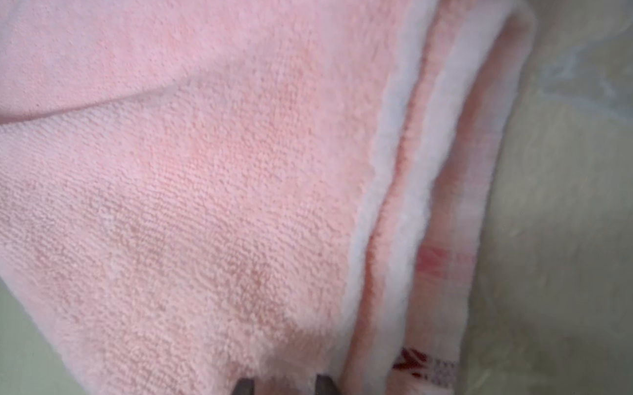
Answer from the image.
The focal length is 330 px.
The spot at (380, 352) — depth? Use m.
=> The spot at (380, 352) sits about 0.088 m away.
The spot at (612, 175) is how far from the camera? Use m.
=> About 0.085 m.
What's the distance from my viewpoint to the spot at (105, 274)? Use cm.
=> The spot at (105, 274) sits about 11.4 cm away.
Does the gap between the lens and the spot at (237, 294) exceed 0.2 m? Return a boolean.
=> false
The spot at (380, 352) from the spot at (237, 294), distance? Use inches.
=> It comes to 1.7 in.
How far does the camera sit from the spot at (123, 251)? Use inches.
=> About 4.5 in from the camera.
